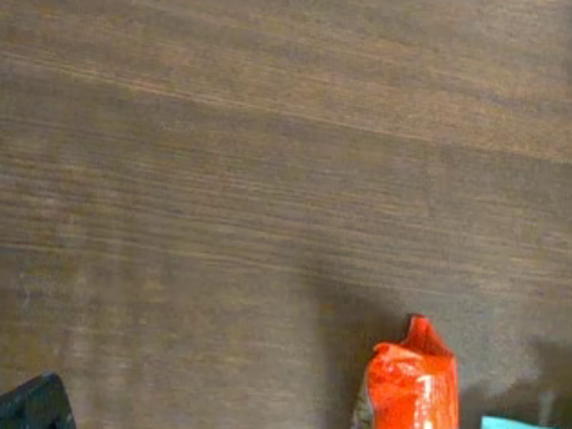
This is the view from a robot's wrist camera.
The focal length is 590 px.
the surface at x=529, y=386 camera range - 39.6cm
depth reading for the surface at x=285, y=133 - 39.8cm
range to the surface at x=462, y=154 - 40.7cm
